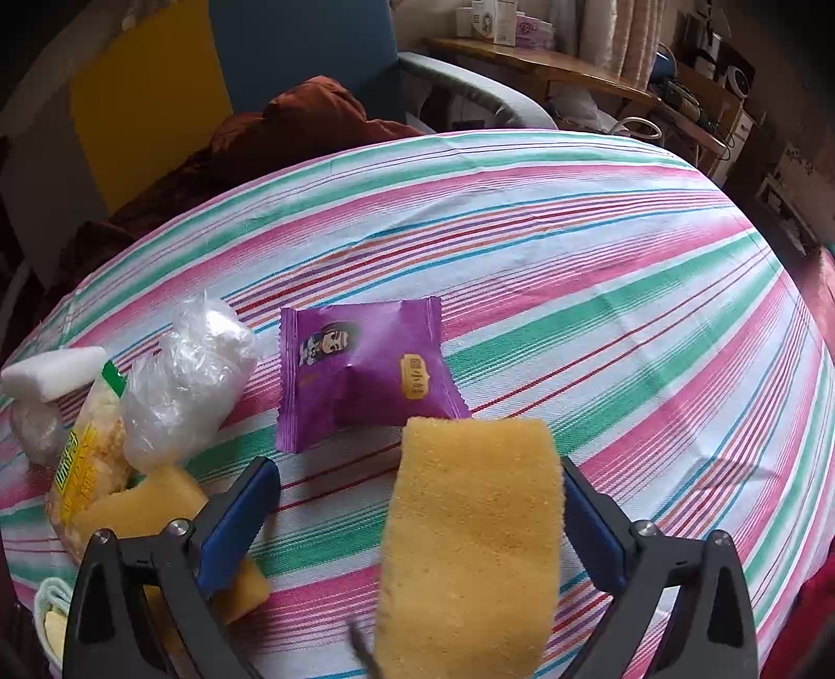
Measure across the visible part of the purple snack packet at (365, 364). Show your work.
Real span ~ 5.7 cm
Edge pixels: (280, 383), (440, 349)
Span in pixels = sqrt((440 - 280)**2 + (383 - 349)**2) = 164 px
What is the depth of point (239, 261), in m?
0.16
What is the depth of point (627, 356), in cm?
12.5
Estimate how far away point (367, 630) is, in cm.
8.2
